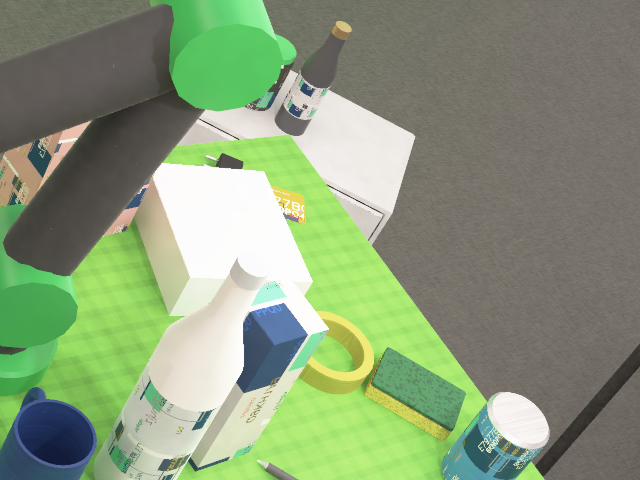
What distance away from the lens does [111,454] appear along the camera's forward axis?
1.33 m

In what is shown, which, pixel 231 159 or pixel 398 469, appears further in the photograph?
pixel 231 159

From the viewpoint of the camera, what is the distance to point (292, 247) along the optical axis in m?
1.62

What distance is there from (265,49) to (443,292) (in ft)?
7.02

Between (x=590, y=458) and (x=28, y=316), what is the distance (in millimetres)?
1980

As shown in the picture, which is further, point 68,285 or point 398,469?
point 398,469

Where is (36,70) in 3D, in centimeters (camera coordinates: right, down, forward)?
(-22.4, -13.4, 114.9)

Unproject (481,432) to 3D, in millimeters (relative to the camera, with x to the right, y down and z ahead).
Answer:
(167, 199, 1506)

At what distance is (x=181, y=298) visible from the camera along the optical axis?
5.052ft

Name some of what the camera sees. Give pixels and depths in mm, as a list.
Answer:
- can [498, 440]: 1490 mm

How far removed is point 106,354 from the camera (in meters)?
1.48

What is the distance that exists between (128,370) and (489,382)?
1.73 meters

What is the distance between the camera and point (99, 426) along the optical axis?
1.41 metres

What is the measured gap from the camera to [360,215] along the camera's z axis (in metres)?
2.58

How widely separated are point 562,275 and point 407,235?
0.42 m

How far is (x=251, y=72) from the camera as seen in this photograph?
3.847 feet

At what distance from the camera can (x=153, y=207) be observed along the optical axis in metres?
1.60
